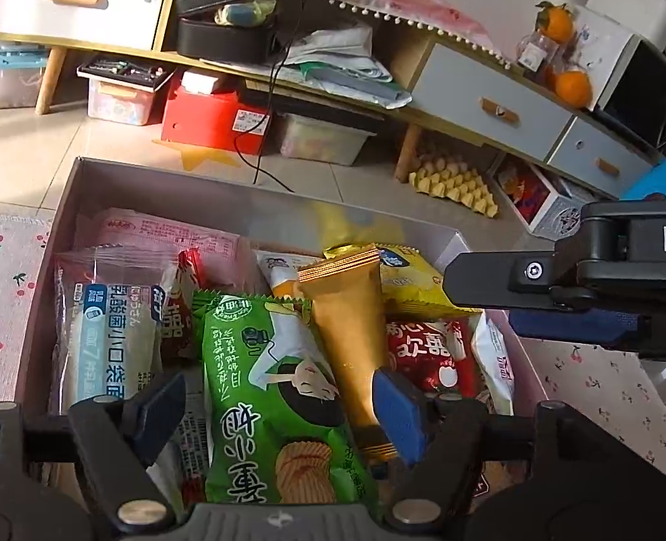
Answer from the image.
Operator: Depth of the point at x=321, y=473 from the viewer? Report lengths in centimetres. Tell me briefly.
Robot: In camera coordinates, the point at x=321, y=473 has a depth of 13.8 centimetres.
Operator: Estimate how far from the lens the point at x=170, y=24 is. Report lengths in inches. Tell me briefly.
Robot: Measured from the camera, the point at x=170, y=24 is 29.5 inches away.
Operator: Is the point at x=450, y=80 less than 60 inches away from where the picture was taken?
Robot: yes
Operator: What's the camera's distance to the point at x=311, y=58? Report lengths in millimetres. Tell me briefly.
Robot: In this image, the depth of the point at x=311, y=58 is roughly 861 millimetres.
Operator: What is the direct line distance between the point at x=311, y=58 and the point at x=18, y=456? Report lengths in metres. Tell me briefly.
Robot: As the crow flies, the point at x=311, y=58 to the point at x=18, y=456 is 0.919 metres.
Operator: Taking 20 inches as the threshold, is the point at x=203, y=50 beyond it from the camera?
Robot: yes
